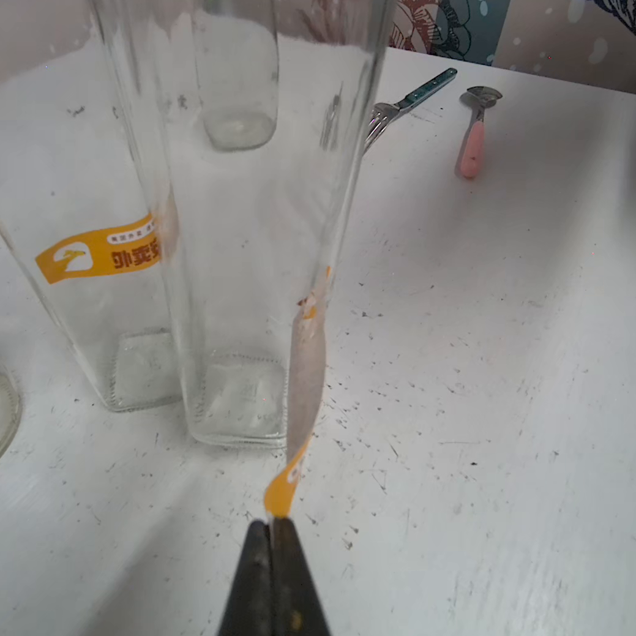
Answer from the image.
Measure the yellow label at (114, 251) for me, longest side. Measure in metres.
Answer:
0.041 m
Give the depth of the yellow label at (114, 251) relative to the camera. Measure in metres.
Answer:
0.147 m
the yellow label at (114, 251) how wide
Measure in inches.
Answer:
0.6 in
